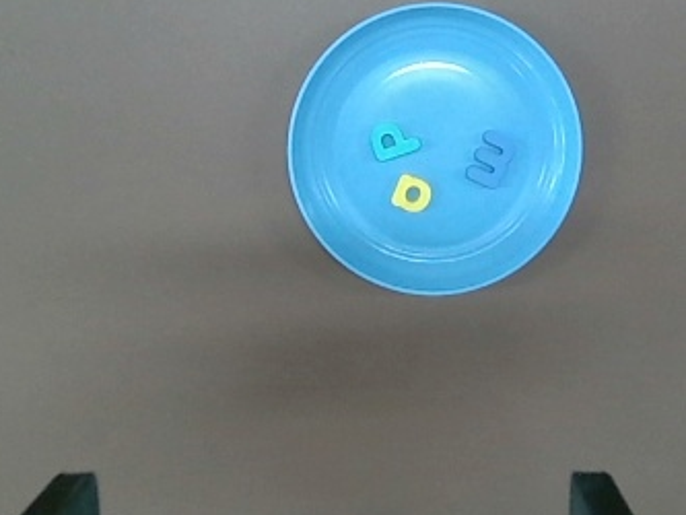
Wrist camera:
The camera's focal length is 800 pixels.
Before approaching the blue plate at pixel (433, 122), how far must I move horizontally and vertically to be lined up?
a: 0.041 metres to the left; 0.073 metres up b: 0.041 metres to the right; 0.073 metres up c: 0.041 metres to the left; 0.073 metres down d: 0.041 metres to the right; 0.073 metres down
b
How far does the hand need to go straight ahead to be even with the blue plate at pixel (433, 122)?
a: 0.817 metres b: 3.529 metres c: 1.698 metres d: 0.393 metres
d
